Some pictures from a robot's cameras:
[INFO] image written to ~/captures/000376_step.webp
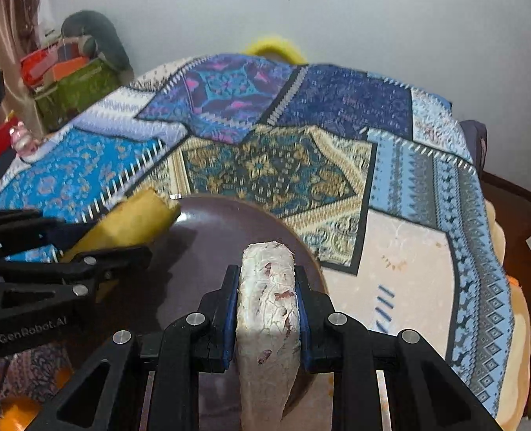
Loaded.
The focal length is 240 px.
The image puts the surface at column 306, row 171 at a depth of 0.25 meters.
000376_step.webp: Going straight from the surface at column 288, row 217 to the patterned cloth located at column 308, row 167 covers 0.07 meters.
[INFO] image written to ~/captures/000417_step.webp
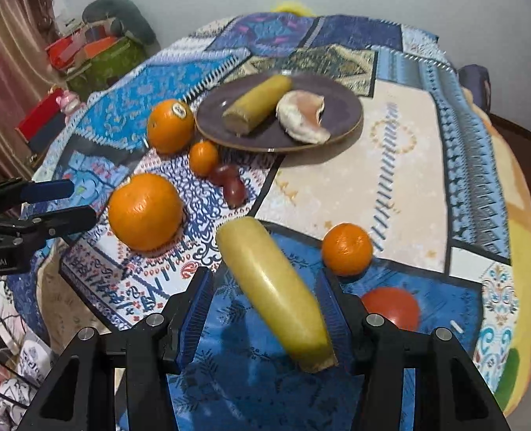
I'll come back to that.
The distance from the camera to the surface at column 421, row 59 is 0.33 meters.
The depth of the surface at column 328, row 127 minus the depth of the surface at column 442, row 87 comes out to -0.06 meters.
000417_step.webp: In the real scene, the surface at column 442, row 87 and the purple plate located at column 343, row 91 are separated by 0.22 meters, point to point.
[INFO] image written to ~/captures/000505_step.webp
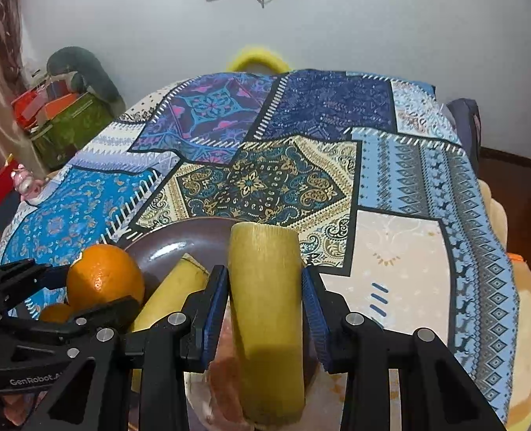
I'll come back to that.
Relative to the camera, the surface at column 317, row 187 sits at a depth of 0.25 meters.
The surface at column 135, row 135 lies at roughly 0.37 meters from the camera.
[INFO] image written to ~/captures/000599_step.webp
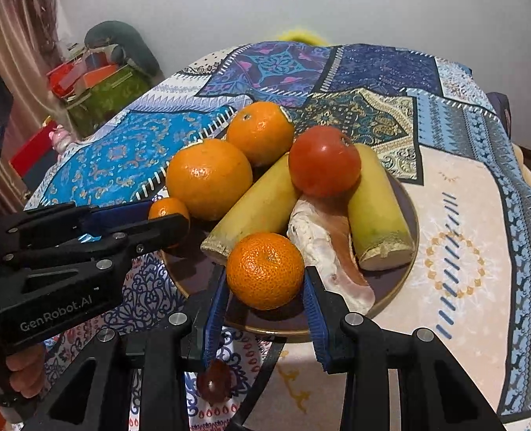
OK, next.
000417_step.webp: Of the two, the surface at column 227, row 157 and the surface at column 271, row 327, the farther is the surface at column 227, row 157.
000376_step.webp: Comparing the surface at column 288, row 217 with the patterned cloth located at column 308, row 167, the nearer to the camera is the surface at column 288, row 217.
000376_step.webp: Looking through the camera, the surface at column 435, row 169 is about 0.25 meters away.
